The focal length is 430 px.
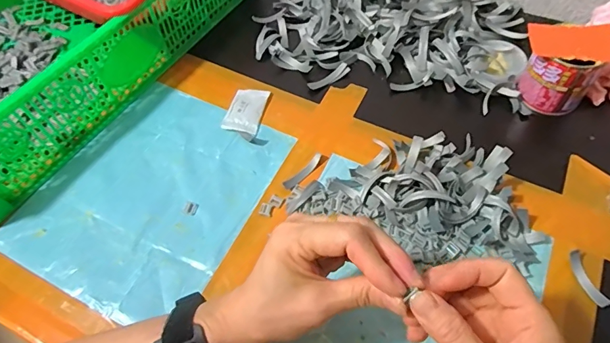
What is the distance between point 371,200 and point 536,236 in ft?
0.49

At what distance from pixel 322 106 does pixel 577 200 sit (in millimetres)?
276

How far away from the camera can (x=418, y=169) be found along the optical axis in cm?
41.1

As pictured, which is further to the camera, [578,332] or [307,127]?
[307,127]

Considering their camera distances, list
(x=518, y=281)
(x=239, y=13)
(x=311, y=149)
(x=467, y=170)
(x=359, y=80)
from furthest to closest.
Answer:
(x=239, y=13) > (x=359, y=80) > (x=311, y=149) > (x=467, y=170) > (x=518, y=281)

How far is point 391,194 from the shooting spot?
409 millimetres

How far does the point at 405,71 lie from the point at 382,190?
17.5cm

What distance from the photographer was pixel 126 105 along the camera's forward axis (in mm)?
516

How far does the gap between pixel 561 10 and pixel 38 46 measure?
665mm

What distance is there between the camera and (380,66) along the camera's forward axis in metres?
0.52

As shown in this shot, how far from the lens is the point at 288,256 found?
0.861ft

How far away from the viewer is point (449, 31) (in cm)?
51.2

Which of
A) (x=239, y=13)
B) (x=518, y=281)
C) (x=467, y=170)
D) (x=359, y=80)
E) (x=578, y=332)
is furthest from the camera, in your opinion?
(x=239, y=13)

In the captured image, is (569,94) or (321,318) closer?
(321,318)

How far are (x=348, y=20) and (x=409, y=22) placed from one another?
0.257 feet

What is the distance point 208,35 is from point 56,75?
21.5cm

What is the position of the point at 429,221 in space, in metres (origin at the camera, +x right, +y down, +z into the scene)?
(0.116, 0.047, 0.398)

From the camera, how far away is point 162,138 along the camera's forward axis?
48.0 cm

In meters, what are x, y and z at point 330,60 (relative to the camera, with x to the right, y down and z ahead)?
(0.032, -0.138, 0.533)

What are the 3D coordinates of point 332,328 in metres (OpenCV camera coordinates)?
(0.023, 0.130, 0.353)

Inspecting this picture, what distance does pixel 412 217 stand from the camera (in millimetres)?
398

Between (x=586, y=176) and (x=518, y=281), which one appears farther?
(x=586, y=176)

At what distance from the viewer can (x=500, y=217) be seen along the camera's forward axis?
379 mm
